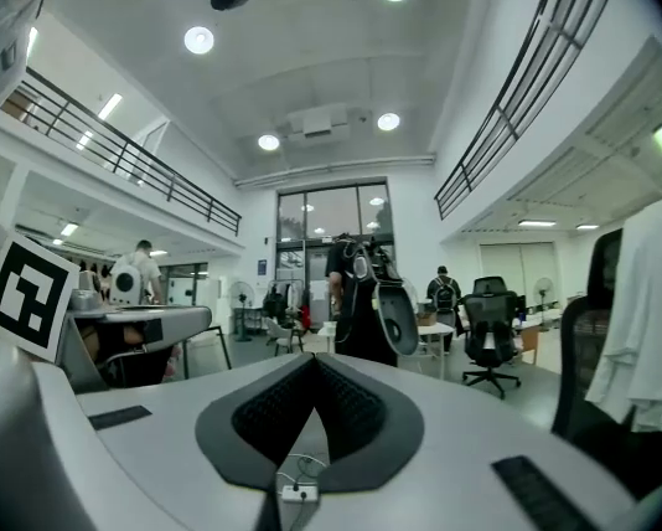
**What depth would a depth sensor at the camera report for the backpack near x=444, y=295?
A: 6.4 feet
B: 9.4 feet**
B: 9.4 feet

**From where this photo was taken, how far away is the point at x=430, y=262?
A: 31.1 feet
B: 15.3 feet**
B: 15.3 feet

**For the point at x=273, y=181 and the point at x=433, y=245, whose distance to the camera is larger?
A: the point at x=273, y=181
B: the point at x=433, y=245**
A: the point at x=273, y=181

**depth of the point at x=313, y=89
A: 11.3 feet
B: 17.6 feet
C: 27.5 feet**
A: 11.3 feet

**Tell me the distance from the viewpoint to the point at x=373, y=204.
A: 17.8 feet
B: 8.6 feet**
A: 17.8 feet

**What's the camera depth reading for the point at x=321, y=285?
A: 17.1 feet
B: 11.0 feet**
A: 17.1 feet

